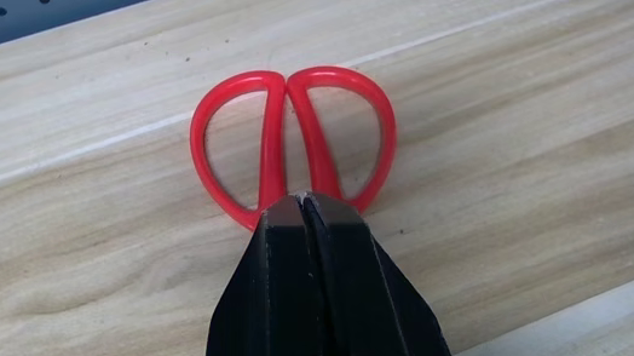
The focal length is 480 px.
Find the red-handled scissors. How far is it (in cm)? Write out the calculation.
Pixel: (324, 179)
Endpoints: (193, 160), (394, 126)
Size in pixels = √((394 − 193)² + (160 − 126)²) = 204 px
Real size ≈ 8.7 cm
Depth = focal length × real size / size in pixels = 480 × 8.7 / 204 = 20.5 cm
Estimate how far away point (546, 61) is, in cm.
22.2
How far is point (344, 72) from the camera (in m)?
0.23
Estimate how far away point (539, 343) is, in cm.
15.2
